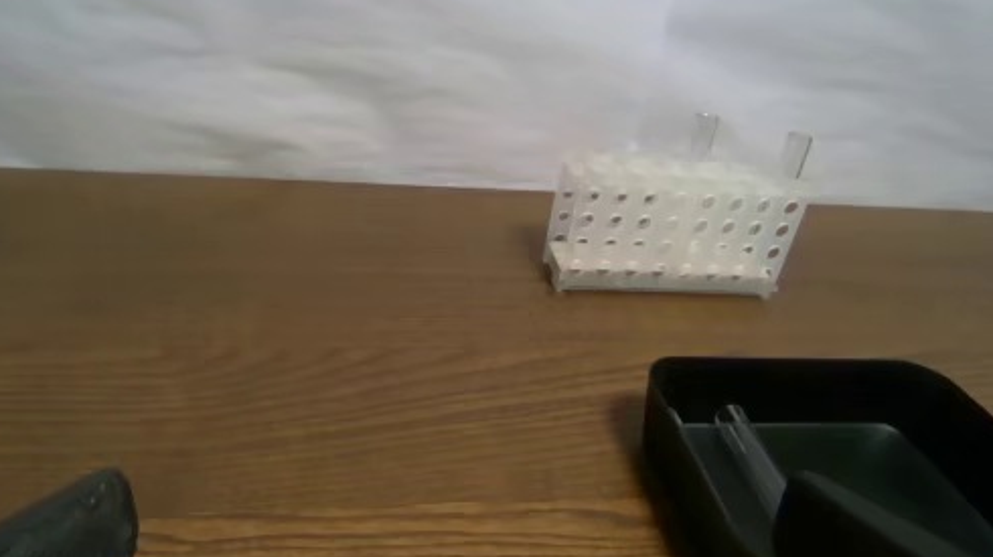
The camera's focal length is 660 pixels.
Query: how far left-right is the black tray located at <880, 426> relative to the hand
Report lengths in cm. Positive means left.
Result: -24.9
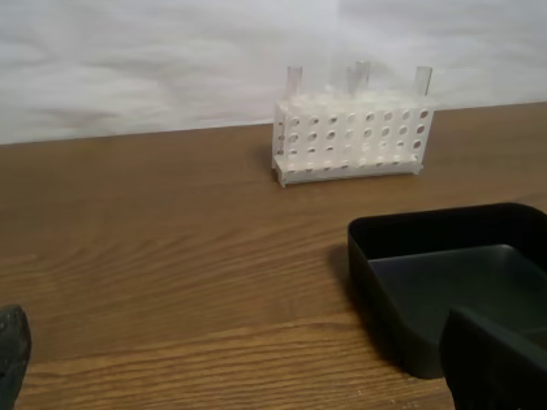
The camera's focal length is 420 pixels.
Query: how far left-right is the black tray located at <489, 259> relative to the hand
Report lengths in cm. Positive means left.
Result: -22.5
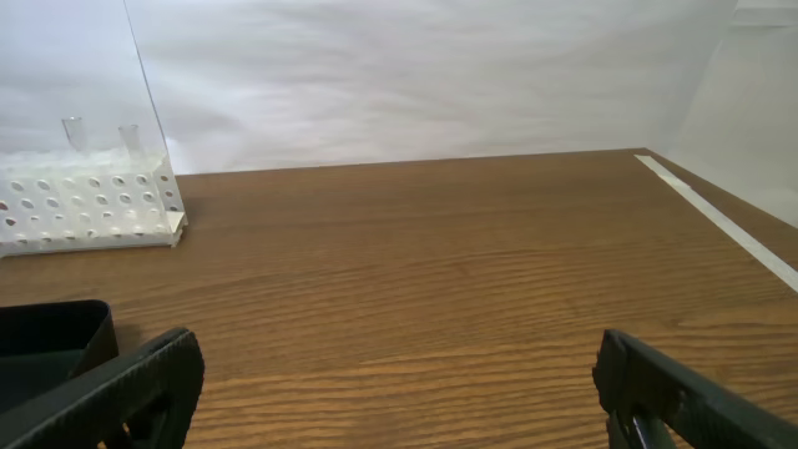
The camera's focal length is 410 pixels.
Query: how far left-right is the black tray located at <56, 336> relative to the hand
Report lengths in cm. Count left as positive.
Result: 26.7
